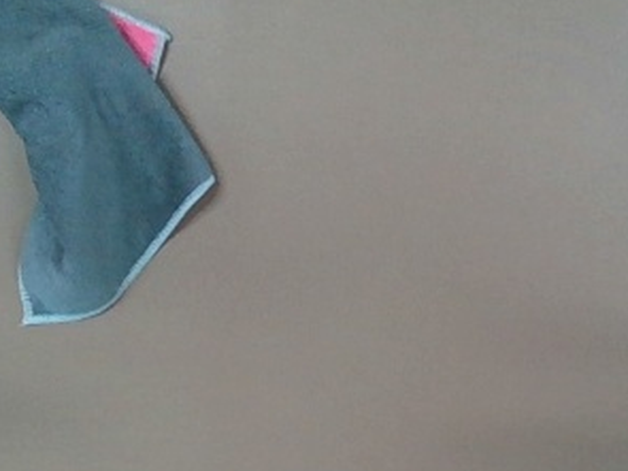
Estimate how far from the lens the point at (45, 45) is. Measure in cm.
Somewhere near 54.3 cm.
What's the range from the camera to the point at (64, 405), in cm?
About 60.6 cm.
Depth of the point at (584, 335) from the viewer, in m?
It's 0.576 m away.
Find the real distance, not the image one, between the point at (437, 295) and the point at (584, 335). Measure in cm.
Somewhere around 11.1 cm.
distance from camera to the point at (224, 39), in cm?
Close to 56.4 cm.
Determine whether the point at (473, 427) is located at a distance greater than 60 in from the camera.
no
